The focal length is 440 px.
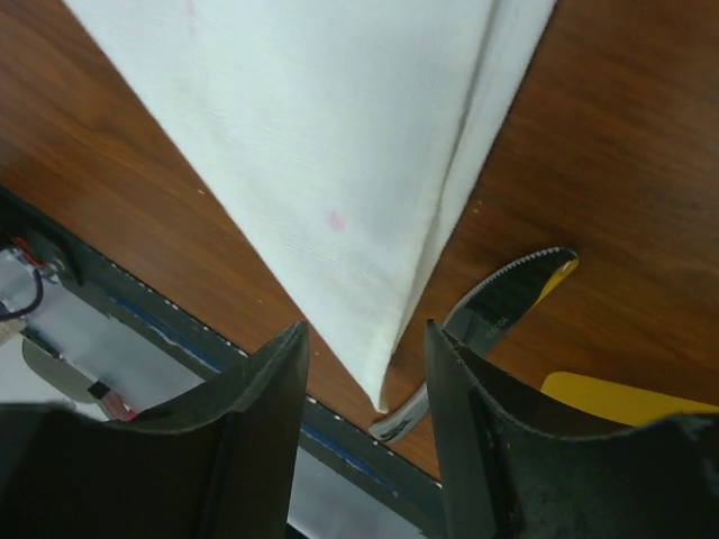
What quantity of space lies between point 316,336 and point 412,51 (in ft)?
0.602

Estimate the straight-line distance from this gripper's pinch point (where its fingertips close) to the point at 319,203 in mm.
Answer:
61

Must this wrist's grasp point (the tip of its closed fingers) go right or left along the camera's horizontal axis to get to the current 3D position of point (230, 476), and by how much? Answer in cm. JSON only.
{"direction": "left", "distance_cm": 1.9}

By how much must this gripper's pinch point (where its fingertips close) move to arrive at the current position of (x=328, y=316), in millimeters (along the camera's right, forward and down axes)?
(-20, 85, 3)

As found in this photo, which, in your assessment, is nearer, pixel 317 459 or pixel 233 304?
pixel 233 304

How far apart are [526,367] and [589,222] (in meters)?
0.081

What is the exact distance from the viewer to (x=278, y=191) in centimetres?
19.0

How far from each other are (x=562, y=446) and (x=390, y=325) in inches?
6.63

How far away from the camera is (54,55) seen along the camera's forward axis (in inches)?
8.31

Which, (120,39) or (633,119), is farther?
(120,39)

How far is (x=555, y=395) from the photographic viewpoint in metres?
0.170

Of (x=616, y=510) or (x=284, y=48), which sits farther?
(x=284, y=48)

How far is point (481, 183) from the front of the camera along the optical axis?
5.54 inches

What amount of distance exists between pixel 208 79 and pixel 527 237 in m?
0.131

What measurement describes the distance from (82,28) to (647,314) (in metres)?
0.249

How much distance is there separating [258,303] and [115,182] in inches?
4.51

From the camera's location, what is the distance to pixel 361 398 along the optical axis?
29.8cm

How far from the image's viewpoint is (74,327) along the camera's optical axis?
0.589 m

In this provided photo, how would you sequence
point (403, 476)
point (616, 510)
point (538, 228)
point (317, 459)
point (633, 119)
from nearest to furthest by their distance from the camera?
1. point (616, 510)
2. point (633, 119)
3. point (538, 228)
4. point (403, 476)
5. point (317, 459)

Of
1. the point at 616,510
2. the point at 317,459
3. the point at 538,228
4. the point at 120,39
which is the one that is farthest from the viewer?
the point at 317,459

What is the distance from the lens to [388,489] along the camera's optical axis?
15.00 inches

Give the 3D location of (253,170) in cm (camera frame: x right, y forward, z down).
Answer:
(-4.9, 18.9, -4.6)

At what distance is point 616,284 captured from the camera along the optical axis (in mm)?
140

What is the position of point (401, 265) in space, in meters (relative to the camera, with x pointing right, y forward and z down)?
(0.014, 0.183, -0.005)

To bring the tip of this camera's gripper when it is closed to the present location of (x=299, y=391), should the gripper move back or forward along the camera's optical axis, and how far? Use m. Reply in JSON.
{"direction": "back", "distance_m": 0.025}

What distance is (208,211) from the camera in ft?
0.775

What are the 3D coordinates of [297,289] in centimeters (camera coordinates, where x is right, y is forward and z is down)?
(-3.8, 23.5, 0.7)
